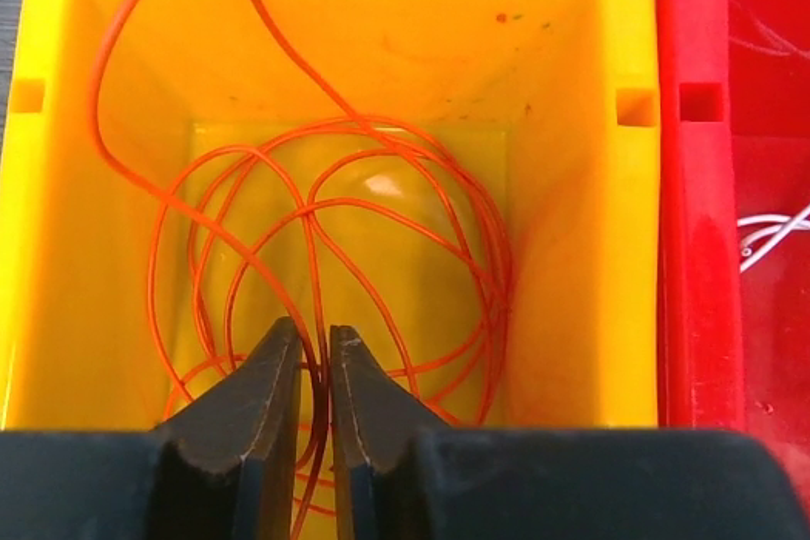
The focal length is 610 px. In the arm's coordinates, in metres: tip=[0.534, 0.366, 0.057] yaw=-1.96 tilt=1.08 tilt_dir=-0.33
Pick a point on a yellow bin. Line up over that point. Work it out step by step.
Yellow bin: at (511, 45)
Going straight down, the gripper lands at: (324, 349)
Gap right in the picture ≈ 0.046 m
Gap up in the picture ≈ 0.061 m
Picture right, in the arm's axes = (cos(yaw), sin(yaw)) = (cos(-1.96), sin(-1.96)) = (-0.379, -0.925)
Picture up, in the arm's axes = (-sin(yaw), cos(yaw)) = (0.925, -0.379)
Move = gap right × picture right + gap up × picture up = 0.046 × (-0.379, -0.925) + 0.061 × (0.925, -0.379) = (0.039, -0.066) m
Target = tip + move = (0.534, 0.366) + (0.039, -0.066) = (0.573, 0.300) m
Distance to move = √(0.039² + (-0.066)²) = 0.077 m
Lined up before the move (within 0.02 m)? 0.077 ≥ 0.02, so no
